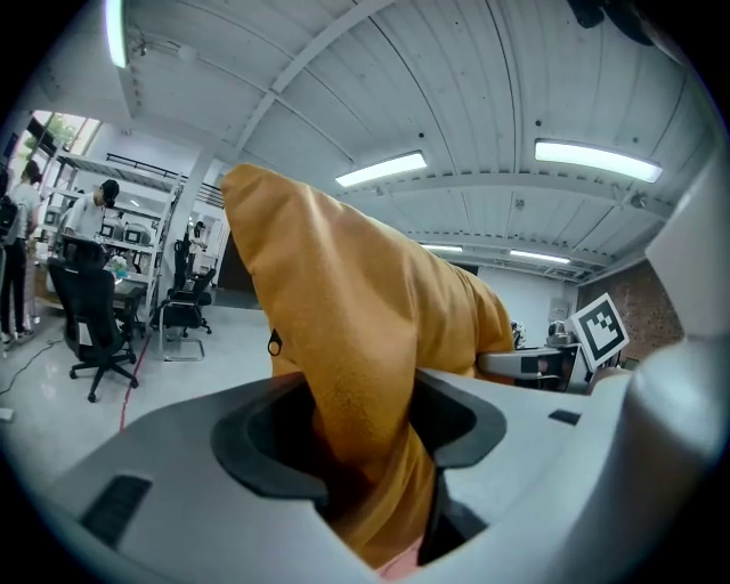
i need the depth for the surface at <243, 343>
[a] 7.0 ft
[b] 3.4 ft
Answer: a
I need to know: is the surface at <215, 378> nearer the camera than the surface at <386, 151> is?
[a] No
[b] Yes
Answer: b
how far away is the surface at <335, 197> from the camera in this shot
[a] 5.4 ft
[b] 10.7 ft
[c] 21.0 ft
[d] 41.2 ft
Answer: b
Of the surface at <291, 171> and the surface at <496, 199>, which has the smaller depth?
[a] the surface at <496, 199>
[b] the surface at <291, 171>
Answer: a
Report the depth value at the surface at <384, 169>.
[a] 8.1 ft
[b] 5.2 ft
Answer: b
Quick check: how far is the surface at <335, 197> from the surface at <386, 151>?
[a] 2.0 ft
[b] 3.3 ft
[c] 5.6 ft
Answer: c
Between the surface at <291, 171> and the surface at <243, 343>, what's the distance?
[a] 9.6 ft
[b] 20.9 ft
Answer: a
